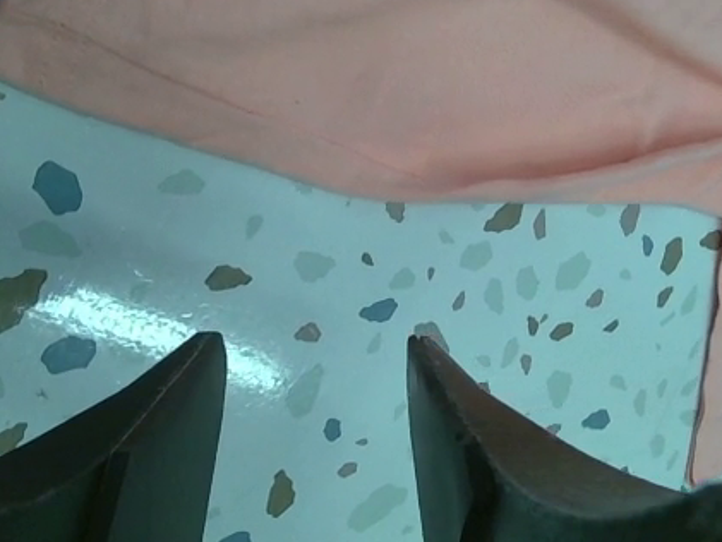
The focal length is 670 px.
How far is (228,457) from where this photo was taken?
0.789ft

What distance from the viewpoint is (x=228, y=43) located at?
0.199 m

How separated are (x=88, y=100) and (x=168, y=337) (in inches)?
3.07

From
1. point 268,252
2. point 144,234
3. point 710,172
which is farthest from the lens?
point 710,172

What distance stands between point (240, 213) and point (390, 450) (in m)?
0.120

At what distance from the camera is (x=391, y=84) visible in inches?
9.02

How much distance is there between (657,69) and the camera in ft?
0.942

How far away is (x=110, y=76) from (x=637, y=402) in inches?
11.51

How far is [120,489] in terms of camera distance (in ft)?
0.260

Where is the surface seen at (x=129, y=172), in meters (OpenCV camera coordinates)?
(-0.069, -0.029, 0.197)

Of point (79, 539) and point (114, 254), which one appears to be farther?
point (114, 254)

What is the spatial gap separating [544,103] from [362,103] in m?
0.082

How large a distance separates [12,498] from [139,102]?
0.150m

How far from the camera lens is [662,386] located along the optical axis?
353mm

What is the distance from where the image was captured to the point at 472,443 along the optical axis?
0.286 feet

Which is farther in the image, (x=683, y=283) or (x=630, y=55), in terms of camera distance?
(x=683, y=283)

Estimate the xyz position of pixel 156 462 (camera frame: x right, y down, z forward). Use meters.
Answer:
(-0.029, 0.027, 0.094)

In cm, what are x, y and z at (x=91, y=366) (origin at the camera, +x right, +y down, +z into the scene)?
(-8.4, 3.0, 20.8)

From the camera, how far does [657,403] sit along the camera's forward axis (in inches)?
13.96

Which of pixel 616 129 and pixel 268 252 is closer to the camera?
pixel 268 252

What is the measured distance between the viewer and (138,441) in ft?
0.287

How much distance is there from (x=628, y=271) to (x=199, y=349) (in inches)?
9.56

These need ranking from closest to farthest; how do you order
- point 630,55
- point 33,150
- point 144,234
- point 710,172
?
point 33,150
point 144,234
point 630,55
point 710,172
